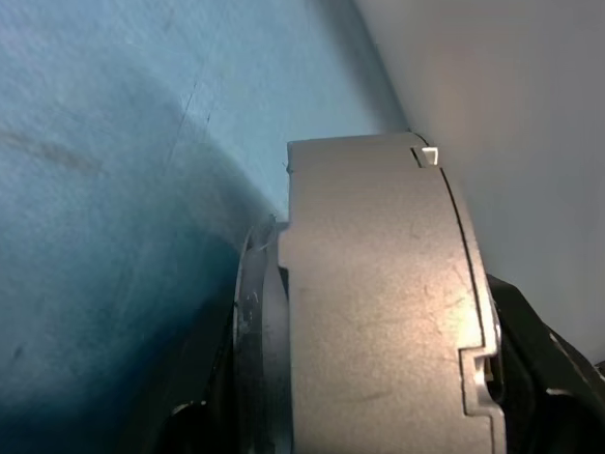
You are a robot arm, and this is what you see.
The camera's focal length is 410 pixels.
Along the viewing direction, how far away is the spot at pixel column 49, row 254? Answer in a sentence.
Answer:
The estimated depth of the spot at pixel column 49, row 254 from the camera is 7.6 centimeters.
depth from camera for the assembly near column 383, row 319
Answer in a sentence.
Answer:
In this image, the depth of the assembly near column 383, row 319 is roughly 6.2 centimeters.
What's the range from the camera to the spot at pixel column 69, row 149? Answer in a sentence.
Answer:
The spot at pixel column 69, row 149 appears at a camera distance of 8.3 centimeters.
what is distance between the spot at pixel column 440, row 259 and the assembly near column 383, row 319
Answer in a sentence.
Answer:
The assembly near column 383, row 319 lies at a distance from the spot at pixel column 440, row 259 of about 1.4 centimeters.
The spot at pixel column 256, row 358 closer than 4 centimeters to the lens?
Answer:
Nope
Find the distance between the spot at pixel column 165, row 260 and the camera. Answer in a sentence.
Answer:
In camera coordinates, the spot at pixel column 165, row 260 has a depth of 10.0 centimeters.
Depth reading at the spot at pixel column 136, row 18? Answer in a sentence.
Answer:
Along the camera's viewing axis, the spot at pixel column 136, row 18 is 11.0 centimeters out.
